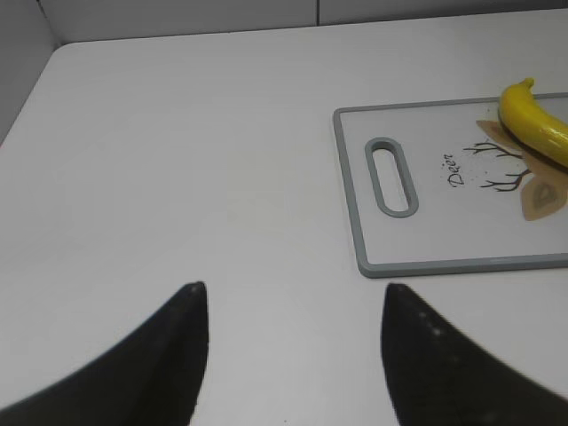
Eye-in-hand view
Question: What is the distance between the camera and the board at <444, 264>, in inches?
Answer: About 14.9 in.

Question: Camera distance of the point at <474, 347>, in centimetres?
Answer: About 8.6 cm.

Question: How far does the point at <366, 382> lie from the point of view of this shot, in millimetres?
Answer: About 325 mm.

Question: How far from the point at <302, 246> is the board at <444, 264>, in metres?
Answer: About 0.125 m.

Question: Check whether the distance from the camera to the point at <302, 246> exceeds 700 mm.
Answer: No.

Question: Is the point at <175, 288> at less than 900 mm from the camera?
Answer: Yes.

